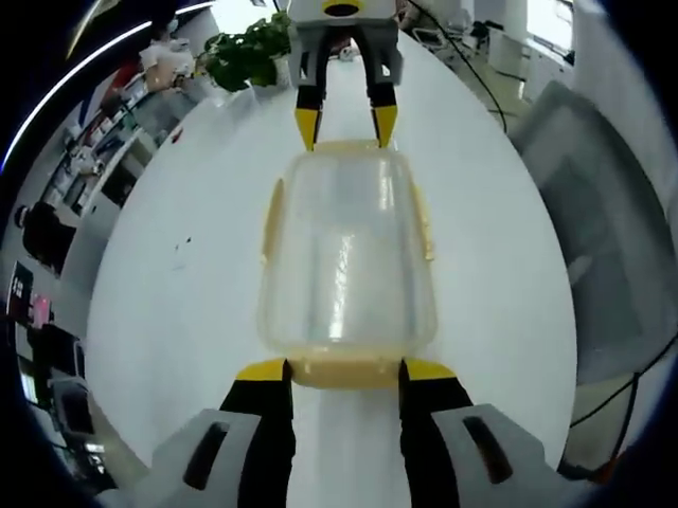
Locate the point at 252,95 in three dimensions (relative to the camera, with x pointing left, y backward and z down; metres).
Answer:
(0.325, -0.598, -0.561)

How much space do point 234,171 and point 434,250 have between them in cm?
38.5

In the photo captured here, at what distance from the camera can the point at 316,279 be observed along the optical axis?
20.7 centimetres

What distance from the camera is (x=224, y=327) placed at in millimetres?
249

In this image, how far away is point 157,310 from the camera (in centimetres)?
28.4

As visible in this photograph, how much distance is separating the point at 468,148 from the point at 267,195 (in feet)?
1.111

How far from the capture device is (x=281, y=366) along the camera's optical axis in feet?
0.309

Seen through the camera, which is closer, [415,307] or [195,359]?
[415,307]

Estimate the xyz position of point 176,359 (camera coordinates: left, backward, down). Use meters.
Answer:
(0.253, -0.239, 0.157)

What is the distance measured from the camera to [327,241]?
22.1cm

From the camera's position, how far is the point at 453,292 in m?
0.219

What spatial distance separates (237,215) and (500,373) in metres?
0.415

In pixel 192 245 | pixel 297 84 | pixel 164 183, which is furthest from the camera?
pixel 164 183

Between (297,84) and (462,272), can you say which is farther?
(462,272)

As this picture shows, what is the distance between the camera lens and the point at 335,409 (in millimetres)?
189

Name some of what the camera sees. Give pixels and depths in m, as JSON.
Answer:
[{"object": "white table", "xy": [192, 265], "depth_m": 0.306}]

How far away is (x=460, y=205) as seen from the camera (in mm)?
261

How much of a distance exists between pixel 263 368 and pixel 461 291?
20.7 centimetres
